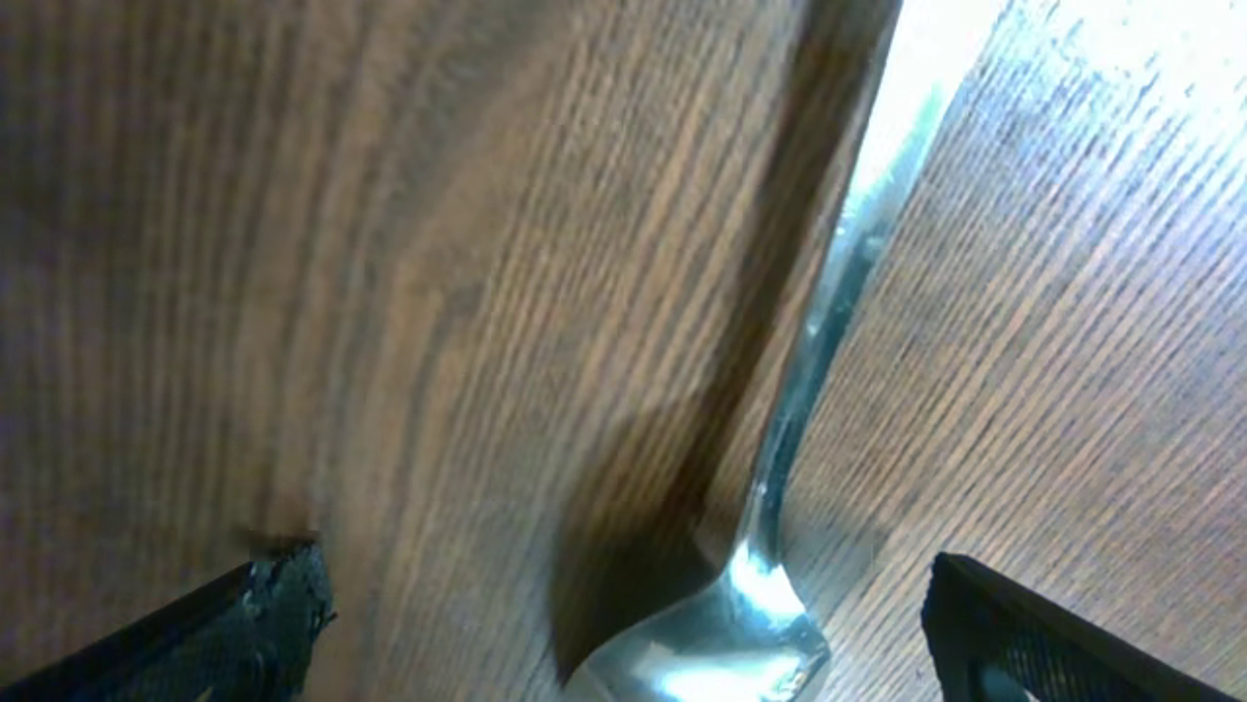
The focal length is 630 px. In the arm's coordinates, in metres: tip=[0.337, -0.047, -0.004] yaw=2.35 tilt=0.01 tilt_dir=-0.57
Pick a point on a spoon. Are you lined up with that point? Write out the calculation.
Spoon: pixel (729, 646)
Spot straight below the gripper: (616, 551)
Gap right in the image ≈ 0.020 m
Gap up in the image ≈ -0.021 m
Image right, in the arm's axes = (cos(yaw), sin(yaw)) = (cos(2.35), sin(2.35)) = (-0.703, 0.711)
Image up, in the arm's axes = (-sin(yaw), cos(yaw)) = (-0.711, -0.703)
Move = gap right * image right + gap up * image up = 0.020 * (-0.703, 0.711) + (-0.021) * (-0.711, -0.703) = (0.001, 0.029) m
Goal = tip + move = (0.337, -0.047) + (0.001, 0.029) = (0.338, -0.018) m
Distance to move = sqrt(0.001^2 + 0.029^2) = 0.029 m
Lined up (within 0.02 m)? 0.029 >= 0.02, so no
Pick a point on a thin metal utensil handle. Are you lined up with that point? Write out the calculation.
Thin metal utensil handle: pixel (924, 51)
Spot straight below the gripper: (616, 551)
Gap right in the image ≈ 0.034 m
Gap up in the image ≈ 0.072 m
Image right, in the arm's axes = (cos(yaw), sin(yaw)) = (cos(2.35), sin(2.35)) = (-0.703, 0.711)
Image up, in the arm's axes = (-sin(yaw), cos(yaw)) = (-0.711, -0.703)
Move = gap right * image right + gap up * image up = 0.034 * (-0.703, 0.711) + 0.072 * (-0.711, -0.703) = (-0.075, -0.026) m
Goal = tip + move = (0.337, -0.047) + (-0.075, -0.026) = (0.262, -0.073) m
Distance to move = sqrt((-0.075)^2 + (-0.026)^2) = 0.079 m
Lined up (within 0.02 m)? 0.079 >= 0.02, so no
